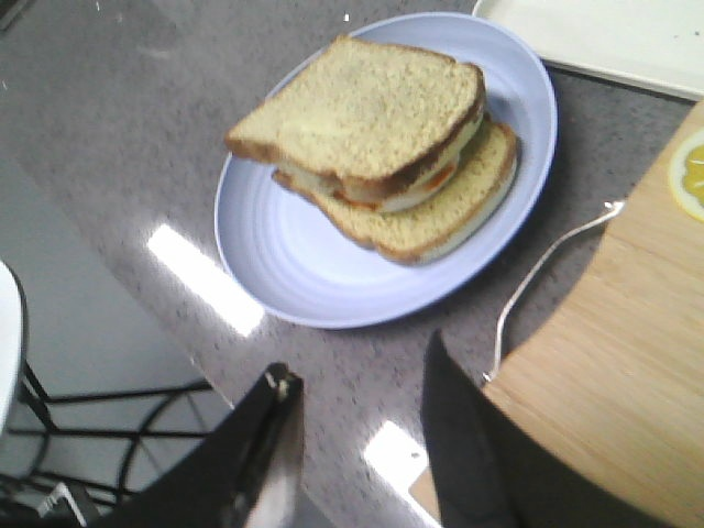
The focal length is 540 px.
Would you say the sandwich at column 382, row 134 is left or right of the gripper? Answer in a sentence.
The sandwich at column 382, row 134 lies to the gripper's right.
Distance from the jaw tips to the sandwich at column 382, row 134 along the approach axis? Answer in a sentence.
The forward offset of the sandwich at column 382, row 134 from the gripper's fingertips along the gripper's pointing direction is 195 mm.
